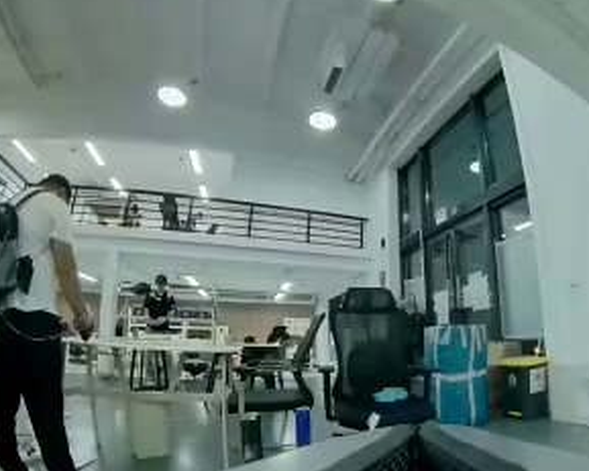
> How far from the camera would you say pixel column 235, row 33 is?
492.3 cm
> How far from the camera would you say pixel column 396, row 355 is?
168.5 cm
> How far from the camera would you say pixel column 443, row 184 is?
469.2 cm
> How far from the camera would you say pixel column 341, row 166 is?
707.7 cm
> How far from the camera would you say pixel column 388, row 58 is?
448.4 cm
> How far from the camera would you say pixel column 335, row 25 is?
423.6 cm
